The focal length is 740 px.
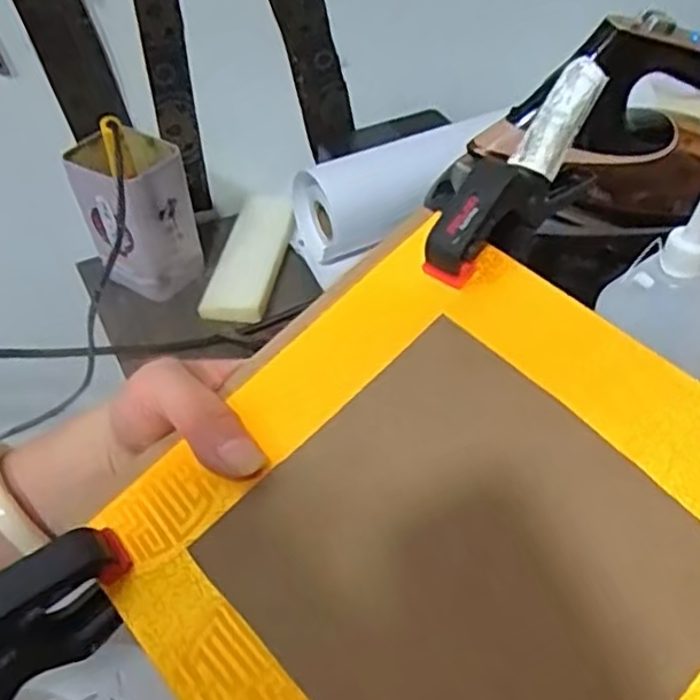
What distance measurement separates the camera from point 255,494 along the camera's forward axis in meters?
0.283

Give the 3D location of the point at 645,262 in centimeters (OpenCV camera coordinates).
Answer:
(16.9, -5.0, 41.9)

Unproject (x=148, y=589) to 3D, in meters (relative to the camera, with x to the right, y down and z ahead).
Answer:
(-0.075, 0.090, 0.275)

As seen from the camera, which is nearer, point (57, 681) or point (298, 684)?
point (298, 684)

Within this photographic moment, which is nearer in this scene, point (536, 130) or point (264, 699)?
point (264, 699)

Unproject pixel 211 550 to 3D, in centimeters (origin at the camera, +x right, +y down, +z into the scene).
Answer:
(-5.2, 7.6, 27.6)

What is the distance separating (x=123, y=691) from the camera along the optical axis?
1.071 m

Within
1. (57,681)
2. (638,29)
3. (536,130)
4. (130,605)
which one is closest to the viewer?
(130,605)

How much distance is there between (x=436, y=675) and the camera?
0.231 meters

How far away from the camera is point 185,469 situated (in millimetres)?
292

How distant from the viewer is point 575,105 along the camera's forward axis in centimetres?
31.7

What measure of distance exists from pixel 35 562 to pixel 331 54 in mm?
513

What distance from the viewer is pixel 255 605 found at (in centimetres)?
26.2

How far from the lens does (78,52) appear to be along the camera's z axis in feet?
1.772

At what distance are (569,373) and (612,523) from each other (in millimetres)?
62

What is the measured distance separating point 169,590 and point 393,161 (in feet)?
1.523

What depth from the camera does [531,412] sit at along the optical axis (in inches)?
10.60

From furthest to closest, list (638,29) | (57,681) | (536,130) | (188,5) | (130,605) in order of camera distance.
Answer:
(57,681)
(188,5)
(638,29)
(536,130)
(130,605)

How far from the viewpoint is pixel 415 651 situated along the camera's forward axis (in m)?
0.237

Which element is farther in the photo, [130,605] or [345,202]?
[345,202]

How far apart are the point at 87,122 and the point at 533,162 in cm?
41.0

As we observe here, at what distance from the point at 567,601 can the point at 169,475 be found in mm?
159

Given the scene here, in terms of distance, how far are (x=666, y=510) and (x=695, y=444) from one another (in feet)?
0.087
